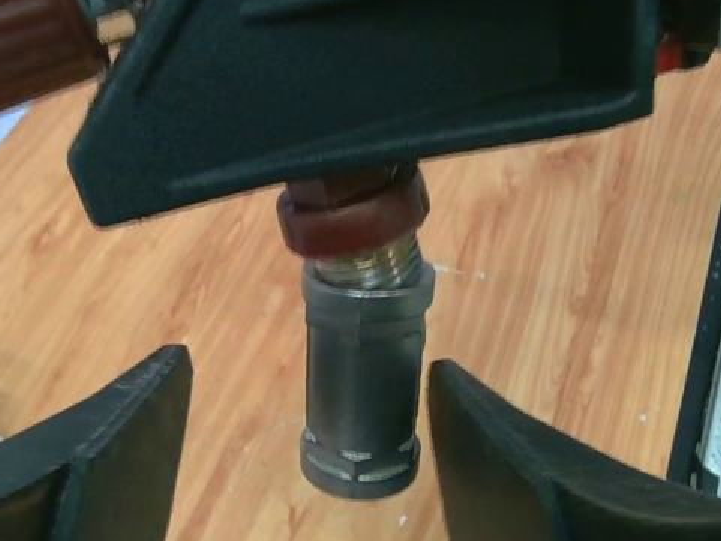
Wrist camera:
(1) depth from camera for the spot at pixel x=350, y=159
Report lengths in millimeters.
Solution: 93
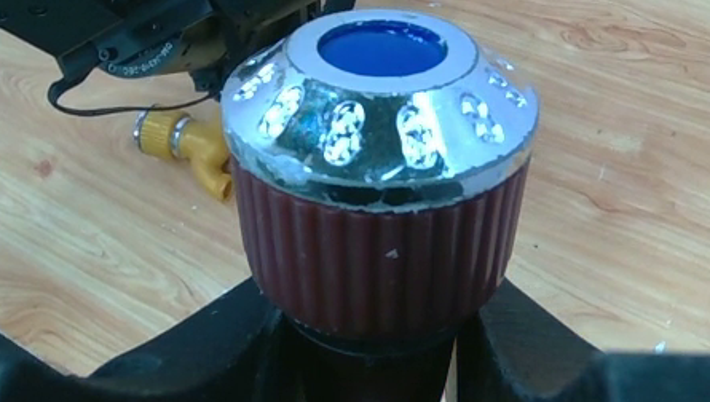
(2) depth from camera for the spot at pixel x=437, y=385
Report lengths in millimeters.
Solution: 104
